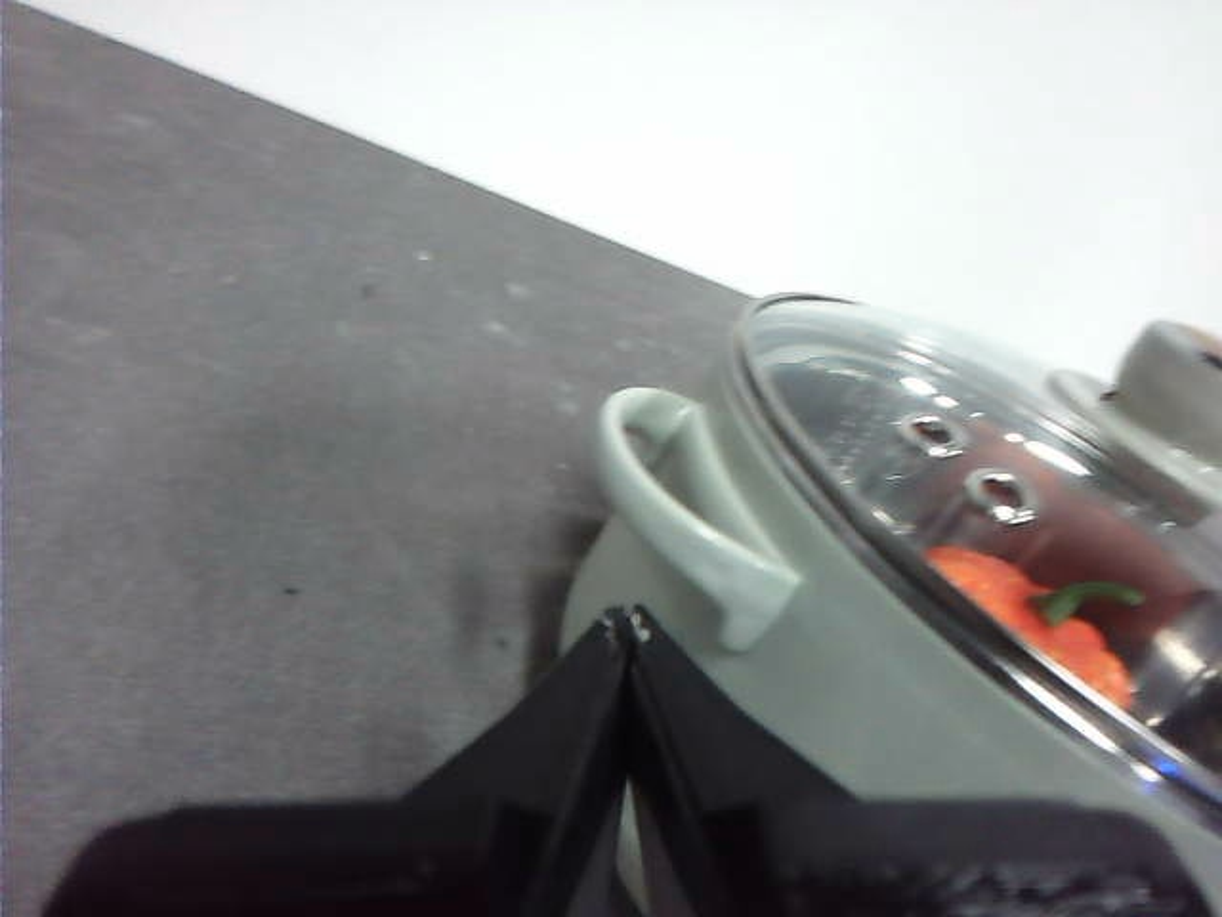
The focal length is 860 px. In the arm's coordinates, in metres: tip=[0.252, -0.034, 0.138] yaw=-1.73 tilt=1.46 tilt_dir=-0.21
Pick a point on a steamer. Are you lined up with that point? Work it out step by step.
Steamer: at (841, 629)
Where the gripper would land if lowered vertically: below the image
Error right in the image ≈ 0.057 m
Error up in the image ≈ 0.045 m
Image right, in the arm's axes = (cos(yaw), sin(yaw)) = (cos(-1.73), sin(-1.73)) = (-0.159, -0.987)
Image up, in the arm's axes = (-sin(yaw), cos(yaw)) = (0.987, -0.159)
Move = error right * image right + error up * image up = 0.057 * (-0.159, -0.987) + 0.045 * (0.987, -0.159) = (0.035, -0.063) m
Goal = tip + move = (0.252, -0.034) + (0.035, -0.063) = (0.287, -0.097) m
Length of the move = sqrt(0.035^2 + (-0.063)^2) = 0.072 m
Lined up (within 0.02 m)? 0.072 >= 0.02, so no
